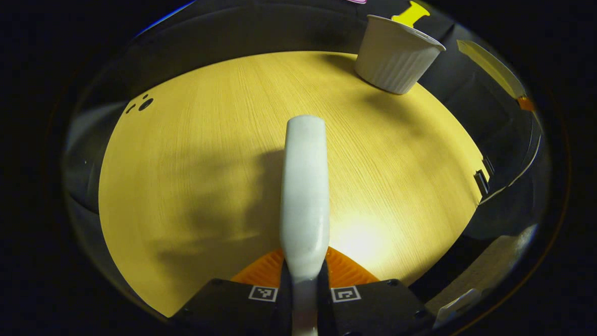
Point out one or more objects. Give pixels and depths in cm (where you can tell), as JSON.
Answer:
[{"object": "wooden desktop", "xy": [197, 155], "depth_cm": 20.7}, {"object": "ribbed bin", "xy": [396, 54]}, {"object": "white broom", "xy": [306, 191], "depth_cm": 10.7}]

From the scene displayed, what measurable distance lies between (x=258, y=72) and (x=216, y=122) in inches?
8.16

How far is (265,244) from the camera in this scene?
0.538 feet

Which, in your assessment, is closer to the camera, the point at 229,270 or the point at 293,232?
the point at 293,232

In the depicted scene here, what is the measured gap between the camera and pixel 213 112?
251 mm

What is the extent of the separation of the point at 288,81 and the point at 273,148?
0.695ft

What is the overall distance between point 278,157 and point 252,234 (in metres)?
0.118

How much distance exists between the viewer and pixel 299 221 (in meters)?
0.099

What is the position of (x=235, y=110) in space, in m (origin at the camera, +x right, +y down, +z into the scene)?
(-0.112, -0.117, 0.256)

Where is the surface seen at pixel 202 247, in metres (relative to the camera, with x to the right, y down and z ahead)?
(-0.119, 0.110, 0.150)

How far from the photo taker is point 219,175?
198 mm

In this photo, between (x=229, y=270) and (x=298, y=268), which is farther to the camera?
(x=229, y=270)

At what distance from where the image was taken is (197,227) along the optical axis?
0.161 metres

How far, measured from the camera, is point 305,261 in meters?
0.090

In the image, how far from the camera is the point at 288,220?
0.330ft

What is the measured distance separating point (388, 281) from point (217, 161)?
0.783 ft

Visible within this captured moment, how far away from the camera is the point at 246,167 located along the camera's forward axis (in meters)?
0.207

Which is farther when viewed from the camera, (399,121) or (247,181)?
(399,121)
